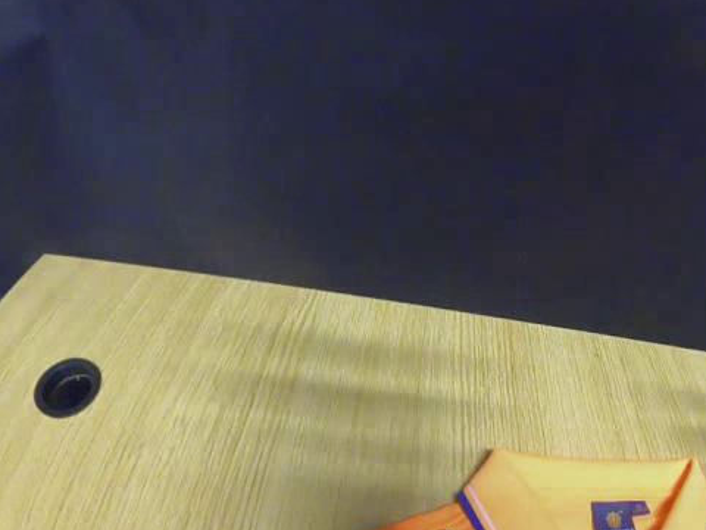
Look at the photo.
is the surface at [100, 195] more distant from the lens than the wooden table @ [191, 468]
yes
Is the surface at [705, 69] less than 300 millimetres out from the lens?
yes
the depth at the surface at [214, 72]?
27.3 centimetres
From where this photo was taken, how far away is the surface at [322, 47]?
25.0 centimetres
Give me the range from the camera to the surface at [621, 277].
30.9 centimetres
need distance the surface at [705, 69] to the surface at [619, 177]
9.8 centimetres
